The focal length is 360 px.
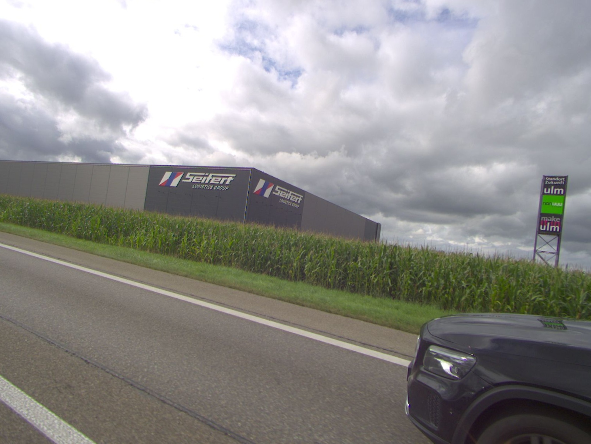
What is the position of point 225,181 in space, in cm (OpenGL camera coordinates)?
(-1457, 806, -7552)

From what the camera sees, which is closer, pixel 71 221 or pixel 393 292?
pixel 393 292

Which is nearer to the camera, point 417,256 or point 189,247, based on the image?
point 417,256

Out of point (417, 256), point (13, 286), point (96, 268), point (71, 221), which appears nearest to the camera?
point (13, 286)

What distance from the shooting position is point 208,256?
15.8 metres

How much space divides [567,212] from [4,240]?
8817cm

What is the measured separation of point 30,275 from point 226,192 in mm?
68495

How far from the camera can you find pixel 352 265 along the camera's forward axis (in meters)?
13.6

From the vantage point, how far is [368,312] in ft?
26.6

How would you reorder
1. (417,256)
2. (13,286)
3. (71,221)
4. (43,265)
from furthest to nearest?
(71,221) → (417,256) → (43,265) → (13,286)

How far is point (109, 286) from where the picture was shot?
720 centimetres

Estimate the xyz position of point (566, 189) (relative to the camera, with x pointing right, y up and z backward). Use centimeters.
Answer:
(5311, 605, -7346)

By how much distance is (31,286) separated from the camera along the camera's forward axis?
6.33 metres

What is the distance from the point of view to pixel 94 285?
712 cm

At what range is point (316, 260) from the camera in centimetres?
1370

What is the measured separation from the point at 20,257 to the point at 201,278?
4.74 meters

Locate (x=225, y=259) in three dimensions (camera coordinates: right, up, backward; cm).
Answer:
(-295, -152, -1520)

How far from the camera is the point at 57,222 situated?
851 inches

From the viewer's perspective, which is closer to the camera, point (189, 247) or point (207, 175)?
point (189, 247)

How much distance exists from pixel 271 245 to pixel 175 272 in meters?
5.10

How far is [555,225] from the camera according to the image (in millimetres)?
73486

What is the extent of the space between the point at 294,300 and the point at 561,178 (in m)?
84.3

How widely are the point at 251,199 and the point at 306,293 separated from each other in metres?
64.3
